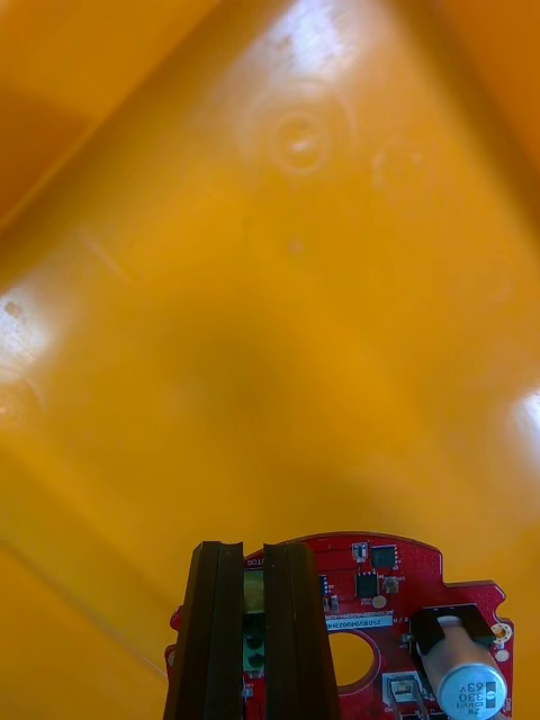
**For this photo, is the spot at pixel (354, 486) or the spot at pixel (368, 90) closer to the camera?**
That would be the spot at pixel (368, 90).

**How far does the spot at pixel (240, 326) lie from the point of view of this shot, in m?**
Maybe 0.166 m.

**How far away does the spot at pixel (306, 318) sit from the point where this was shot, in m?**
0.164 m.

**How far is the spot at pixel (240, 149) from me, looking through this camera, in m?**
0.147 m or so.

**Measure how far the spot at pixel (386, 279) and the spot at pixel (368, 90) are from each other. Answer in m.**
Approximately 0.061 m.

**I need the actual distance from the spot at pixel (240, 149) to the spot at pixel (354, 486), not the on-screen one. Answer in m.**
Looks like 0.139 m.

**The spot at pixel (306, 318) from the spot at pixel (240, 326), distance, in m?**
0.025 m

